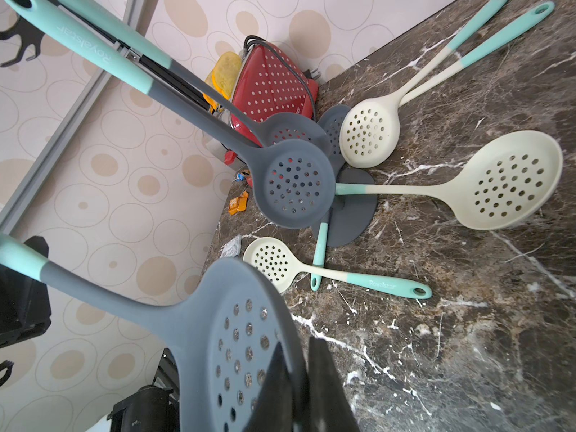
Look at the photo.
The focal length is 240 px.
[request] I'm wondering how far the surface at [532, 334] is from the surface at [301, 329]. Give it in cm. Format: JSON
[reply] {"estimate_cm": 27.9}
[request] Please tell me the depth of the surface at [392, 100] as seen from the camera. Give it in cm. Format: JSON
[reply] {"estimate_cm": 35.6}
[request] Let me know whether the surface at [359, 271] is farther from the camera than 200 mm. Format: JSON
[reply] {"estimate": true}
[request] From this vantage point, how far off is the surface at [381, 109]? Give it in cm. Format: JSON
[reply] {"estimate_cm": 35.7}
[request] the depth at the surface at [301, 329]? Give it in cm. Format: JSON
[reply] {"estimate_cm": 38.9}
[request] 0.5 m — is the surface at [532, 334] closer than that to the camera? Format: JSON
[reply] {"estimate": true}
